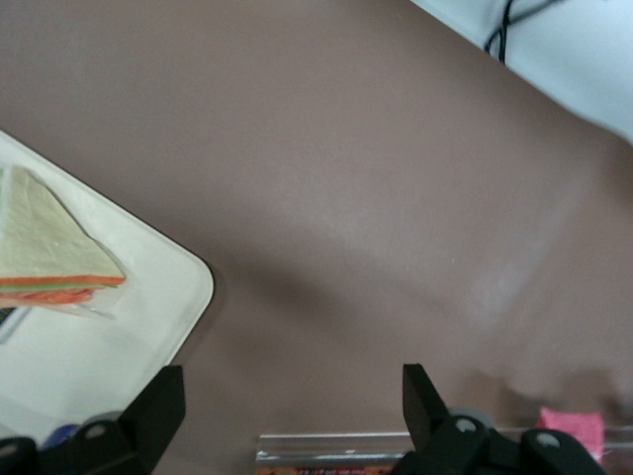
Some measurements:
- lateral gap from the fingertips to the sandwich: Left: 25.8cm.
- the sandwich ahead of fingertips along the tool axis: 22.3cm.
